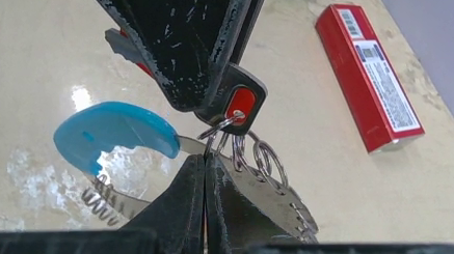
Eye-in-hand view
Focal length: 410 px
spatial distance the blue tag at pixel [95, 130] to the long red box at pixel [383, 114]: 36 cm
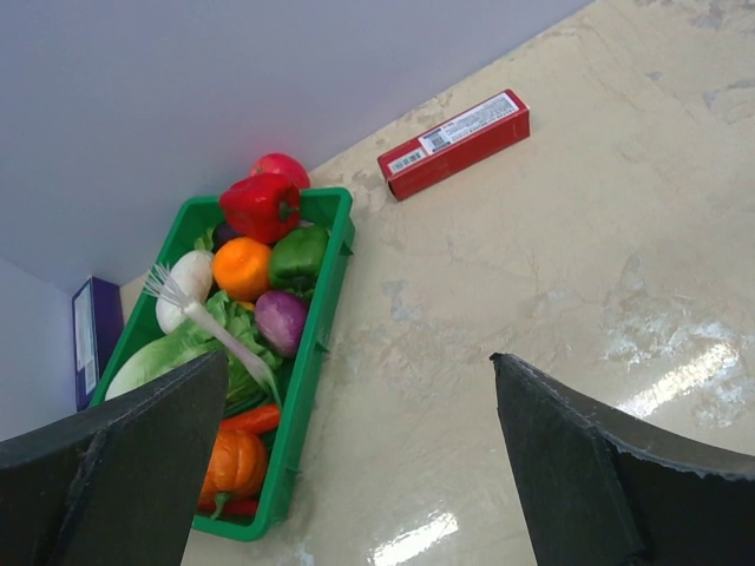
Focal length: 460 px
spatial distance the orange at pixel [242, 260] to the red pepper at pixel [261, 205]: 7 cm
